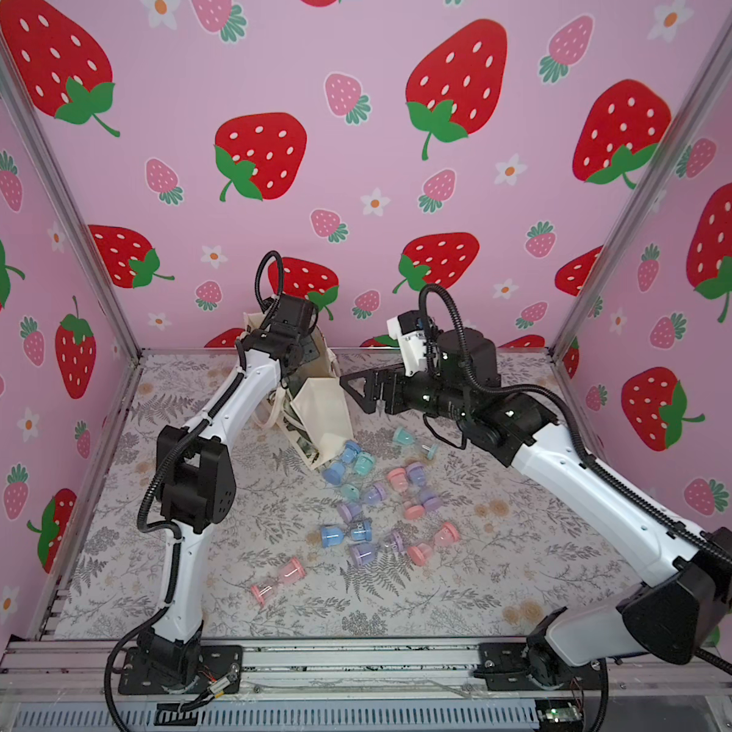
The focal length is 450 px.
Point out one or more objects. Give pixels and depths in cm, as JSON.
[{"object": "lilac hourglass", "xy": [362, 554], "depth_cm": 84.7}, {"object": "teal hourglass", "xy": [430, 453], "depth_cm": 99.6}, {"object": "blue hourglass near bag", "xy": [351, 450], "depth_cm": 101.0}]
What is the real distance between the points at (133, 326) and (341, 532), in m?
0.782
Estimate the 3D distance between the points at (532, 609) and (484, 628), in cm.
9.9
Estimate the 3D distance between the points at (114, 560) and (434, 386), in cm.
70.4
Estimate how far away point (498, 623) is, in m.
0.803
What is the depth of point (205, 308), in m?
1.168
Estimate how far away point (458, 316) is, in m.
0.517
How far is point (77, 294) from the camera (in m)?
0.999
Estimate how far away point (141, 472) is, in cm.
99.9
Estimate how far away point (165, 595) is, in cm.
63.1
